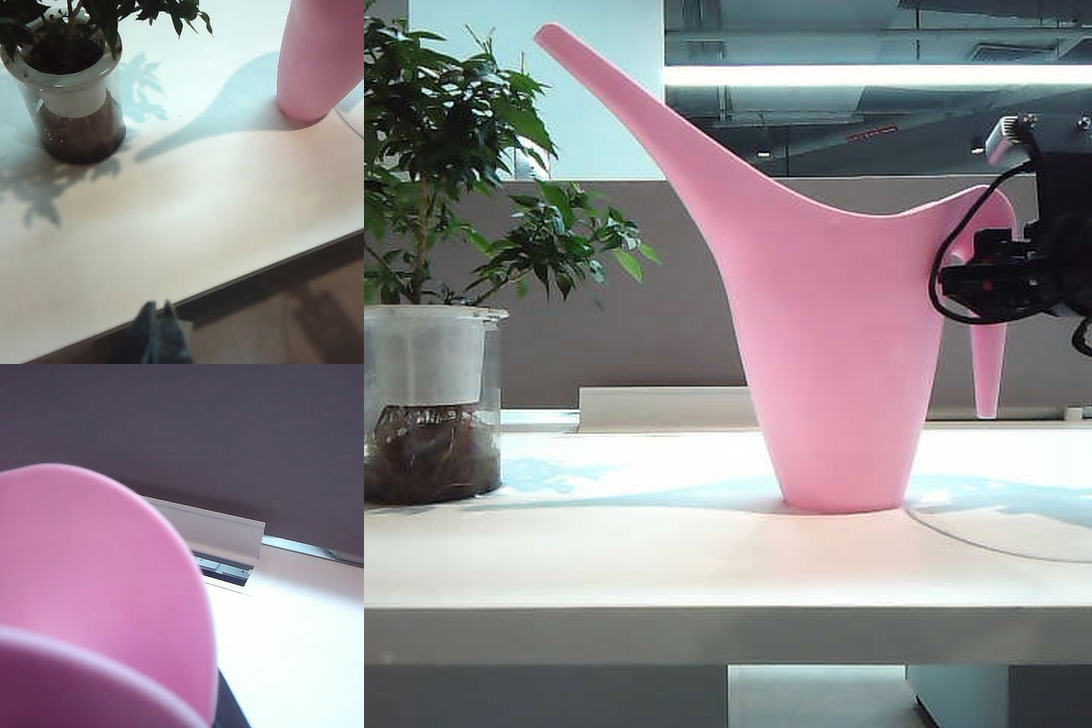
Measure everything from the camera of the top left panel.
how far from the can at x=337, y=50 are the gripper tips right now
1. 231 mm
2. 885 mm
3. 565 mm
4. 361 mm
4
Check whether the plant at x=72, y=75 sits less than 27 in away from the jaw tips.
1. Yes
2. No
1
